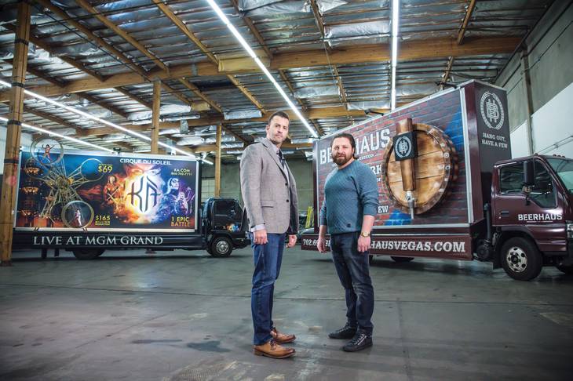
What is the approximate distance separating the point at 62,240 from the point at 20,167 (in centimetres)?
232

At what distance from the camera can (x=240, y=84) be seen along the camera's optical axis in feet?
44.5

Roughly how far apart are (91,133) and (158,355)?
20.0 m

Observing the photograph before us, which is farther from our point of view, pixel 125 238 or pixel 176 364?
pixel 125 238

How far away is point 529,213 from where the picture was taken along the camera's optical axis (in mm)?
5469

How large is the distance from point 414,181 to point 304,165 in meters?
20.2

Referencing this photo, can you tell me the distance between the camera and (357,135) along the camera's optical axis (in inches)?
330

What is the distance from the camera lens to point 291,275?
677 cm

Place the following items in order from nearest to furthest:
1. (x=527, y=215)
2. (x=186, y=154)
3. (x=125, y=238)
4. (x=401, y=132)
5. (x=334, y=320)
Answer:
(x=334, y=320) → (x=527, y=215) → (x=401, y=132) → (x=125, y=238) → (x=186, y=154)

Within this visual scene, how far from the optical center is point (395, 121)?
7.33 metres

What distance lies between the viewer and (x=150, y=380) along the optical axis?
2088mm

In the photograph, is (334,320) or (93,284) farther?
(93,284)

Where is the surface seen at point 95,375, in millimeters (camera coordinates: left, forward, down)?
(1137, 2174, 1100)

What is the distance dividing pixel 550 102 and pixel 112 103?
1566 centimetres

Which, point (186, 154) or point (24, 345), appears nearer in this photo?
point (24, 345)

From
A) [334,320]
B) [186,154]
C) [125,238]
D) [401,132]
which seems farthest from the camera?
[186,154]

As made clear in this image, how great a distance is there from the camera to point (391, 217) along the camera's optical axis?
7395 mm

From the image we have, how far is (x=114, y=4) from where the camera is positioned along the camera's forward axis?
873 centimetres

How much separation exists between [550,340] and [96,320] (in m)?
3.89

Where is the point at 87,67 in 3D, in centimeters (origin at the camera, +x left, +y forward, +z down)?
(664, 1219, -412)

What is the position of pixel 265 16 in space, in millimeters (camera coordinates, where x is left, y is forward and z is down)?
(532, 9352, -4451)

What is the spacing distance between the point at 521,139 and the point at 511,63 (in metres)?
2.63

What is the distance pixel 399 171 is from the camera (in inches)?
282
